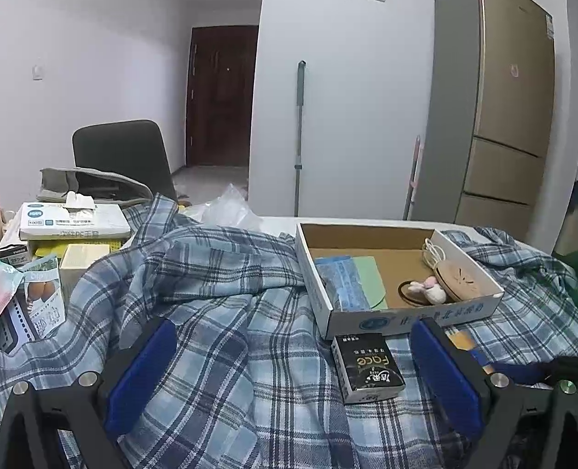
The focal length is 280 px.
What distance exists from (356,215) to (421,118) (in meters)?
0.669

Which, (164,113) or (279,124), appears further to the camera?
(164,113)

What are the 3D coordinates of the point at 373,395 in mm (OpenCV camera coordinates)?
(66, 126, 188)

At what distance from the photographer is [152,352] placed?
85mm

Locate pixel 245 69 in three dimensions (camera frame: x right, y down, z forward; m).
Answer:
(-0.602, -2.278, 3.407)

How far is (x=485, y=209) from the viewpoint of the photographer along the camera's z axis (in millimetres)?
1043

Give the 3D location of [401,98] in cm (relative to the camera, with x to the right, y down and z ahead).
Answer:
(59.6, -72.7, 129.9)

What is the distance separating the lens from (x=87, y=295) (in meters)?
0.194

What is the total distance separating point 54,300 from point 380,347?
0.310 m

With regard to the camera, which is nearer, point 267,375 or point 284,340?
point 267,375

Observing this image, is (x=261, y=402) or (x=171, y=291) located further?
(x=171, y=291)

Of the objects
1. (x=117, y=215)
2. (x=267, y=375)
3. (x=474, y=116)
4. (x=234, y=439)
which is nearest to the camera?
(x=234, y=439)

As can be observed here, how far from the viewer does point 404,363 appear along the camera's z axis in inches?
9.16

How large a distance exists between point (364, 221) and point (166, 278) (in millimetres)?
420

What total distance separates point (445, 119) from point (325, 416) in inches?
55.59

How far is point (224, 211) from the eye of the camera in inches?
15.76

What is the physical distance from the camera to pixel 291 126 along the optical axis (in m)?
1.362

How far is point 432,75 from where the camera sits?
1.219 metres

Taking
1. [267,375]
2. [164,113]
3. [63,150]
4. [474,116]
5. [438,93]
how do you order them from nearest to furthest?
[267,375] → [474,116] → [438,93] → [63,150] → [164,113]

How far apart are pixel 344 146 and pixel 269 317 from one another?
1.291m

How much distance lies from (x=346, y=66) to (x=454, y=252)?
122.8 centimetres

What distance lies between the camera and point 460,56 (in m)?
0.922

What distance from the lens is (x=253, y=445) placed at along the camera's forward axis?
0.148 metres
